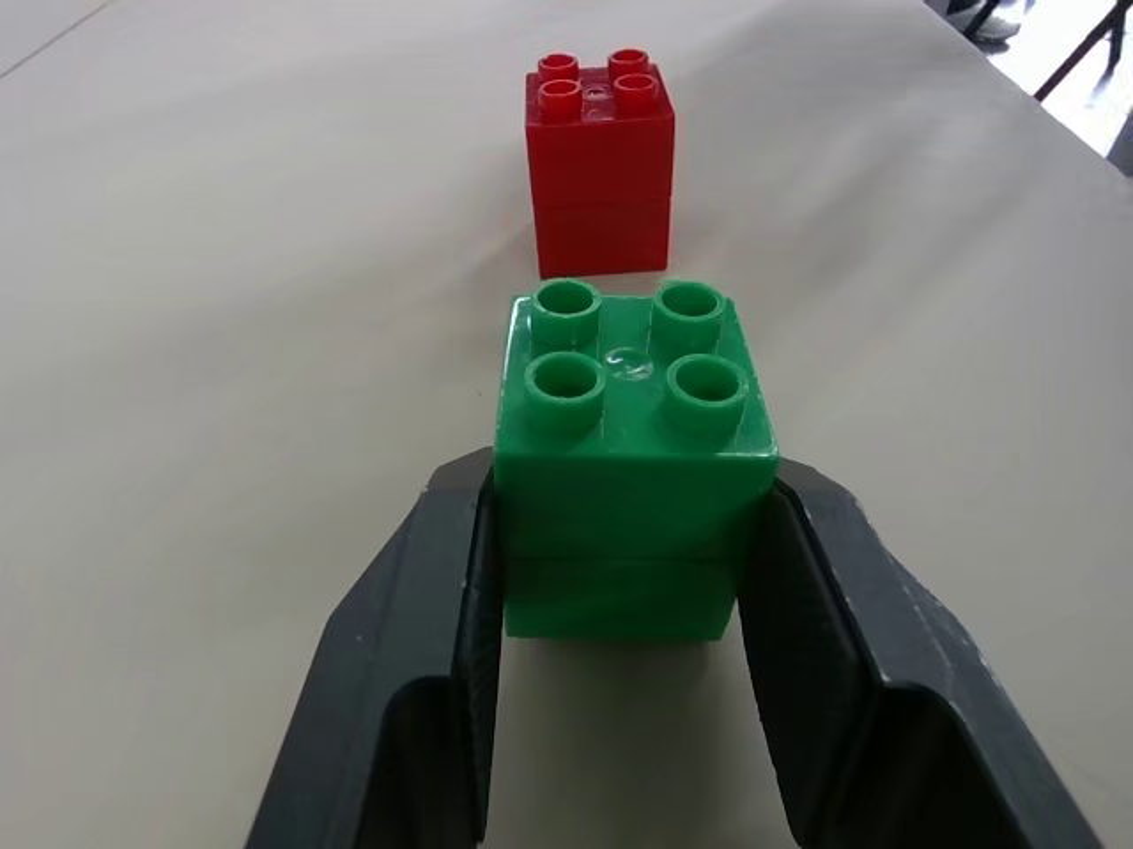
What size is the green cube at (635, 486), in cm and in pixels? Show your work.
Actual size ≈ 5.0 cm
Edges: (633, 638), (639, 295)
Size in the image = √((639 - 633)² + (638 - 295)²) = 343 px
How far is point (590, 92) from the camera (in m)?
0.166
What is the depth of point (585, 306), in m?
0.097
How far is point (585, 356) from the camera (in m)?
0.083
